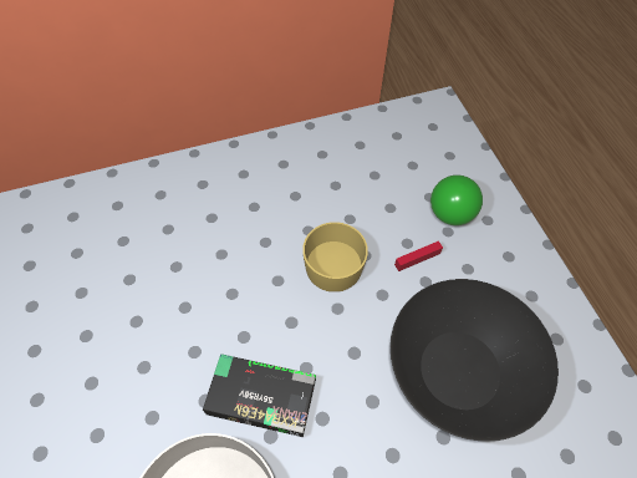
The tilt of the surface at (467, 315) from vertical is 45°.
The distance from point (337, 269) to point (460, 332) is 16.8 centimeters.
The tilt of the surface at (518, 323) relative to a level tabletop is 56°.
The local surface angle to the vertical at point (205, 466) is 90°.
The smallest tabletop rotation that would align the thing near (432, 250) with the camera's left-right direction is 25°.
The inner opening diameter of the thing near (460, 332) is 17.4 centimeters.
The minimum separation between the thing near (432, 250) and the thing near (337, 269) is 4.0 centimeters.
